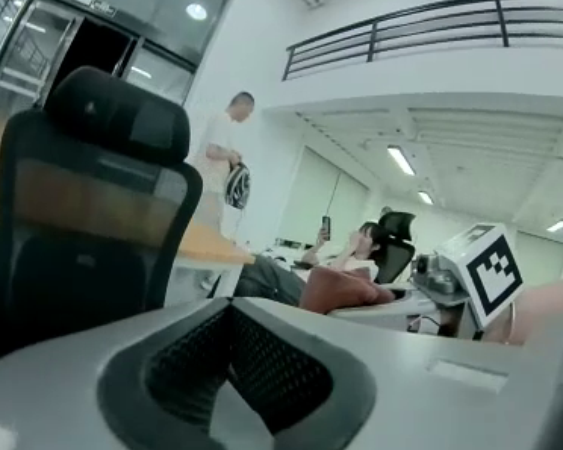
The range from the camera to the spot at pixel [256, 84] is 310 cm.
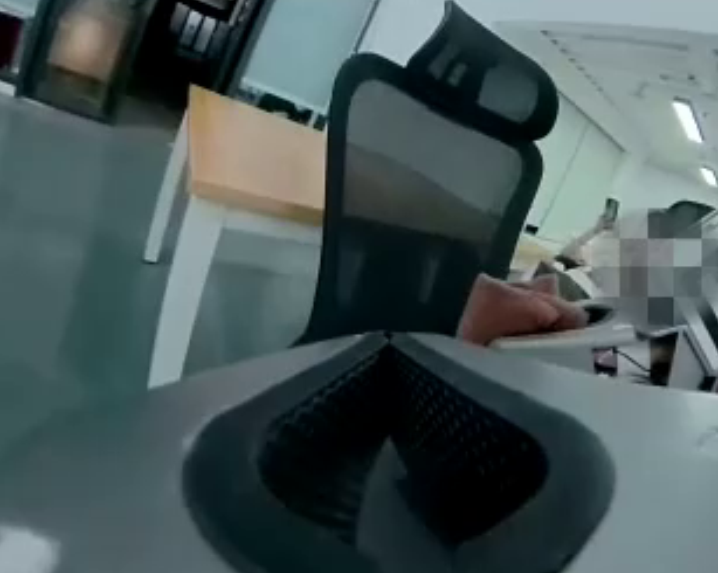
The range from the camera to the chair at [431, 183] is 54 cm.
